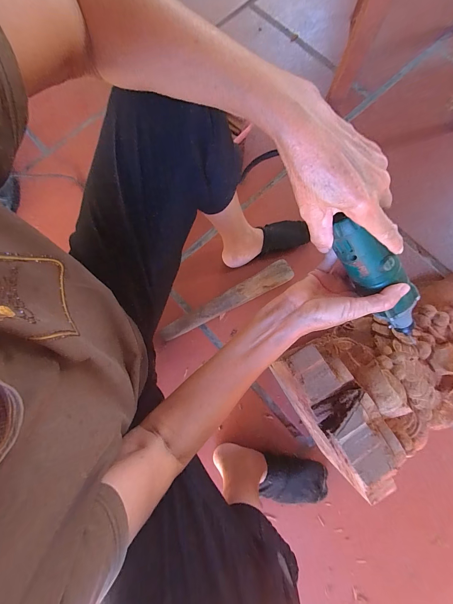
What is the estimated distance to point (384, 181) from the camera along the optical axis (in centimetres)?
23.0

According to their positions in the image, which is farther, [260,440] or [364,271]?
[260,440]

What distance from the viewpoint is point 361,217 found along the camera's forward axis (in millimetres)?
238

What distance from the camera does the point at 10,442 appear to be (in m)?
0.16

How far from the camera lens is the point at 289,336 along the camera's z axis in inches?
12.30

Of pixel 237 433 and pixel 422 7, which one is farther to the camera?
pixel 422 7

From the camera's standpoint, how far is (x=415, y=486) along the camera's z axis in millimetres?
576

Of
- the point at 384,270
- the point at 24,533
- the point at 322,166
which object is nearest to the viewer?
the point at 24,533

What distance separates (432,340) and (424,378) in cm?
5.8

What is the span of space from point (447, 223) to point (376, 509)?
0.69 metres

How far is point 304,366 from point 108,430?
0.24 metres

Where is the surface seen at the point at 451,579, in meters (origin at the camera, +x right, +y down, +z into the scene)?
(0.432, 0.533, 0.533)

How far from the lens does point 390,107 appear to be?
0.79 metres

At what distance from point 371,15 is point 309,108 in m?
0.61

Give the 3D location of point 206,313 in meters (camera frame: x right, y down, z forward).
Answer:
(-0.047, 0.026, 0.642)

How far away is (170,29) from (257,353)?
0.30 meters

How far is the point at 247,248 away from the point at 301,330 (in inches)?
13.94

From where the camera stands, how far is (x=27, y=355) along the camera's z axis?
0.21 m

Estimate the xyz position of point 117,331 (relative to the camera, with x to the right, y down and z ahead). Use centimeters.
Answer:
(-12.6, 3.4, 31.9)

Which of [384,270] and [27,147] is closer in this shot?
[384,270]

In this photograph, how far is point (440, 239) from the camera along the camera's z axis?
704 millimetres

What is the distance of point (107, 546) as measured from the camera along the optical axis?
0.673 feet

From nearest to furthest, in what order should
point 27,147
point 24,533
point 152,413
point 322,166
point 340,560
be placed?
point 24,533
point 322,166
point 152,413
point 340,560
point 27,147
